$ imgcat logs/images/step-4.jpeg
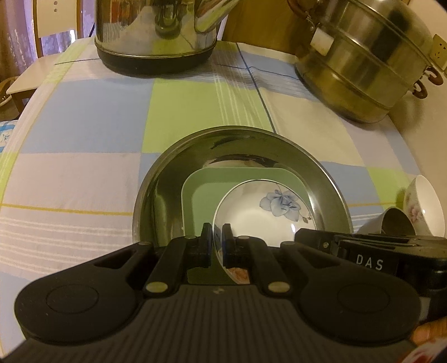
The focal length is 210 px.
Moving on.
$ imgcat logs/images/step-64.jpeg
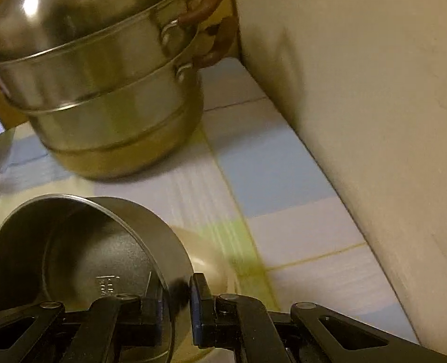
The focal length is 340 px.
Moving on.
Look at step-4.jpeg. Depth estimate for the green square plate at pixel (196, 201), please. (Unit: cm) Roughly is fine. Roughly 20 cm.
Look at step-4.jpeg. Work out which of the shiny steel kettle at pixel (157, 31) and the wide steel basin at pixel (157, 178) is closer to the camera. The wide steel basin.
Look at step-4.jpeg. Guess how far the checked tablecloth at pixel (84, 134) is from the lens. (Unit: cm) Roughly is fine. 21 cm, roughly.
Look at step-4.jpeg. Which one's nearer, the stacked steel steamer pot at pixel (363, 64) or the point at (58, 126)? The point at (58, 126) is nearer the lens.
